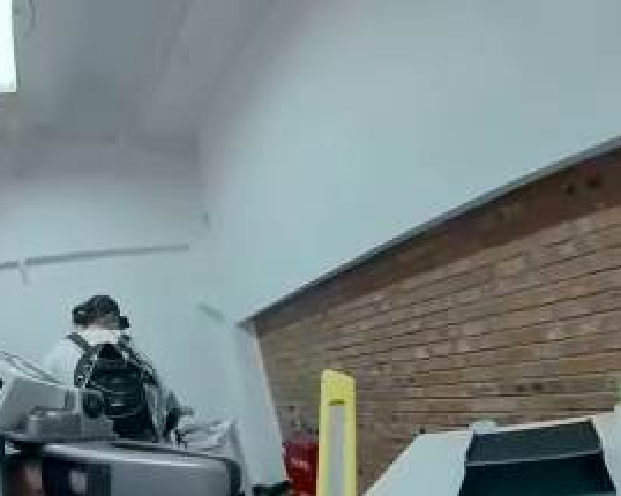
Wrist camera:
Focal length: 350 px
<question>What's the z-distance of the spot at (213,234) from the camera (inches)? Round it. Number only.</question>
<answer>104</answer>
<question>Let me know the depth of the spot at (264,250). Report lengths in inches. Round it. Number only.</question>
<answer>80</answer>
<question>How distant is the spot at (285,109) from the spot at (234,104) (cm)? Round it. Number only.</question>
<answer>64</answer>
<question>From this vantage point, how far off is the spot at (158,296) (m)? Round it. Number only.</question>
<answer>2.29</answer>
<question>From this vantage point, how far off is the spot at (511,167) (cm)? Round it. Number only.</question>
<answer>91</answer>
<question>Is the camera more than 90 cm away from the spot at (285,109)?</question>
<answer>Yes</answer>
